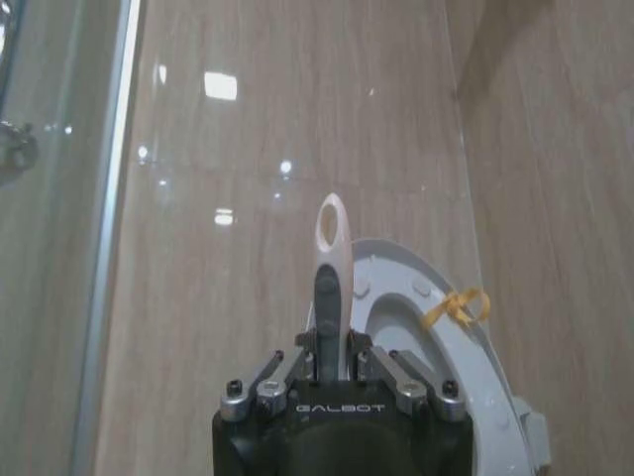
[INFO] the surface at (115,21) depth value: 89cm
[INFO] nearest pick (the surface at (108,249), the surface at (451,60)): The surface at (108,249)
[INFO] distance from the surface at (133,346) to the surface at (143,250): 18cm
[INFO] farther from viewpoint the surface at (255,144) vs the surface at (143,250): The surface at (255,144)
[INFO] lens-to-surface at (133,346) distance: 76cm
